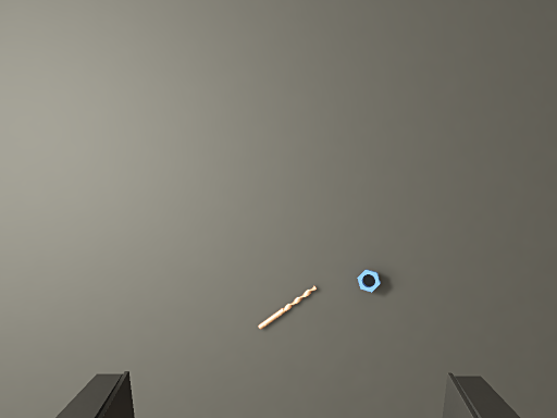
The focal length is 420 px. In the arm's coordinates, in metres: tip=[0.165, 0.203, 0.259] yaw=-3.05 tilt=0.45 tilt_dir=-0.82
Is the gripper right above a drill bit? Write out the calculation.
Drill bit: at (286, 308)
Spot straight below the gripper: (368, 296)
Error right in the image ≈ -0.070 m
Error up in the image ≈ -0.014 m
Image right, in the arm's axes = (cos(yaw), sin(yaw)) = (cos(-3.05), sin(-3.05)) = (-0.996, -0.091)
Image up, in the arm's axes = (-sin(yaw), cos(yaw)) = (0.091, -0.996)
Move = error right × image right + error up × image up = -0.070 × (-0.996, -0.091) + (-0.014) × (0.091, -0.996) = (0.068, 0.020) m
New position = tip + move = (0.165, 0.203) + (0.068, 0.020) = (0.233, 0.223) m
Length of the move = √(0.068² + 0.020²) = 0.071 m
Lined up (within 0.02 m)? 0.071 ≥ 0.02, so no
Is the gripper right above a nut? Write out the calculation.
Nut: at (363, 285)
Spot straight below the gripper: (368, 296)
Error right in the image ≈ -0.002 m
Error up in the image ≈ 0.008 m
Image right, in the arm's axes = (cos(yaw), sin(yaw)) = (cos(-3.05), sin(-3.05)) = (-0.996, -0.091)
Image up, in the arm's axes = (-sin(yaw), cos(yaw)) = (0.091, -0.996)
Move = error right × image right + error up × image up = -0.002 × (-0.996, -0.091) + 0.008 × (0.091, -0.996) = (0.003, -0.008) m
New position = tip + move = (0.165, 0.203) + (0.003, -0.008) = (0.168, 0.195) m
Length of the move = √(0.003² + (-0.008)²) = 0.009 m
Lined up (within 0.02 m)? 0.009 < 0.02, so yes
